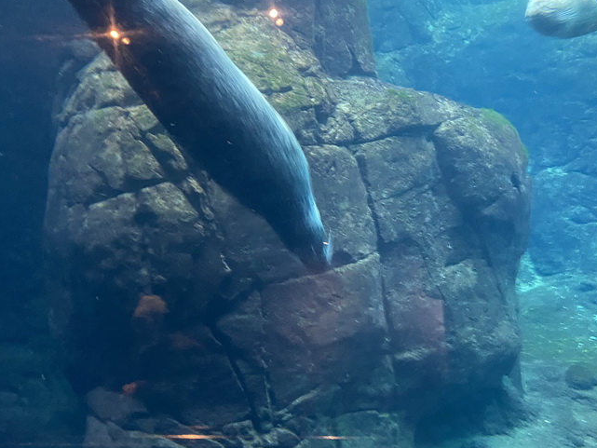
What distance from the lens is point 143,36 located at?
246 centimetres

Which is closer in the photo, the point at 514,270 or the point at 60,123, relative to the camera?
the point at 60,123

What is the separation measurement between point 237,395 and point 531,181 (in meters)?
7.05

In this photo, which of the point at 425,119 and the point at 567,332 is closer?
the point at 425,119

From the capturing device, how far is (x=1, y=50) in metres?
7.78

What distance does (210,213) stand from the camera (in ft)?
20.2

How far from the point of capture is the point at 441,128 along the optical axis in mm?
8905

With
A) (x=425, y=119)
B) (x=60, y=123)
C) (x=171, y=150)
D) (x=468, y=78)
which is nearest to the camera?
(x=171, y=150)

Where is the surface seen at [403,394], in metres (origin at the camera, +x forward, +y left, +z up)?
(7.72, -1.43, -2.32)

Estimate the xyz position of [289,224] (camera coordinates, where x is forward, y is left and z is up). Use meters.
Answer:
(3.45, 0.07, 0.01)

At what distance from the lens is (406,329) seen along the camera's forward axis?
25.6ft

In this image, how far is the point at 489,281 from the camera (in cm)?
879

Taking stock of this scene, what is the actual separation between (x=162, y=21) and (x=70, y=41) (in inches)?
238

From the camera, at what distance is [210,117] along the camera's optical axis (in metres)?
2.63

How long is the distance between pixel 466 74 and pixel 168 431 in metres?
19.0

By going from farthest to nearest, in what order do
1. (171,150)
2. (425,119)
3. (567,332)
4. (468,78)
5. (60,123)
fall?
(468,78), (567,332), (425,119), (60,123), (171,150)

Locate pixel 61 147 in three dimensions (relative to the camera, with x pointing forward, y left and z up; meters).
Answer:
(6.74, 3.13, 1.00)

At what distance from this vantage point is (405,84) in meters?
20.6

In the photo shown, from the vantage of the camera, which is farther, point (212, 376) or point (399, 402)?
point (399, 402)

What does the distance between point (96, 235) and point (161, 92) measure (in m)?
3.97

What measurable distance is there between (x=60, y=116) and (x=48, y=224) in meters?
1.58

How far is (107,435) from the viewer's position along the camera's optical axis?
6.50m

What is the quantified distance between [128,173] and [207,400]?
2791 millimetres
